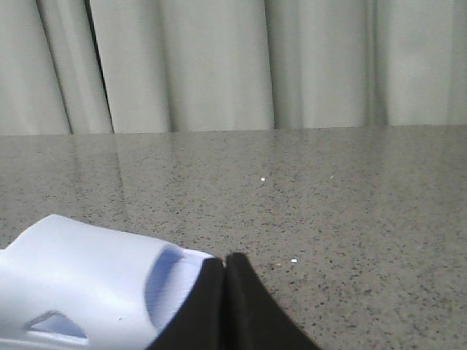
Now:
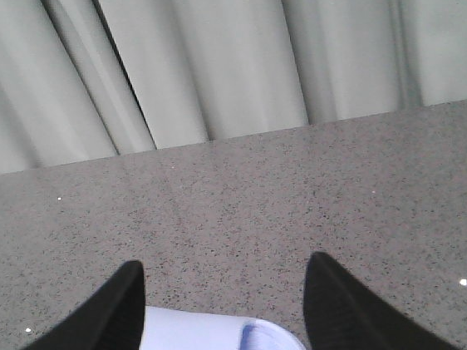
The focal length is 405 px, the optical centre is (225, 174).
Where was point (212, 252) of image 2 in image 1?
[150, 209]
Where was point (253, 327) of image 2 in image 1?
[180, 257]
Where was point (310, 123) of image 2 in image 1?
[276, 127]
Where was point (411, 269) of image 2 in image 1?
[363, 235]
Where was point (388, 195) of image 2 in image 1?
[346, 181]
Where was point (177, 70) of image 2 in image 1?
[150, 51]
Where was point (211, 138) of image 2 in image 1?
[174, 130]
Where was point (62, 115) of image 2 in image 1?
[20, 81]
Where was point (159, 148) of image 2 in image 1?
[116, 132]
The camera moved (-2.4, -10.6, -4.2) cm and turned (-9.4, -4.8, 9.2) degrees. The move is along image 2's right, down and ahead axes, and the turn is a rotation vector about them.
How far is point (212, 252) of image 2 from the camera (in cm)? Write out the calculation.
Match in image 1: (150, 209)
Lens distortion: small
With the camera's turn undone = (150, 209) rotated by (9.4, 4.8, -9.2) degrees = (186, 151)
Parallax in y = 151 - 252 = -101 px
Pixels from centre = 151 - 174 = -23 px
Depth = (focal length * move down - pixels from centre * move ahead) / parallax = (405 * (-10.6) - (-23) * (-4.2)) / (-101) = (-4293 - 96.6) / (-101) = -4389.6 / (-101) = 43.5 cm
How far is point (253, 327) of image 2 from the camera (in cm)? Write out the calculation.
Match in image 1: (180, 257)
Lens distortion: small
With the camera's turn undone = (180, 257) rotated by (9.4, 4.8, -9.2) degrees = (223, 193)
Parallax in y = 193 - 327 = -134 px
Pixels from centre = 193 - 174 = 19 px
Depth = (focal length * move down - pixels from centre * move ahead) / parallax = (405 * (-10.6) - 19 * (-4.2)) / (-134) = (-4293 - (-79.8)) / (-134) = -4213.2 / (-134) = 31.4 cm
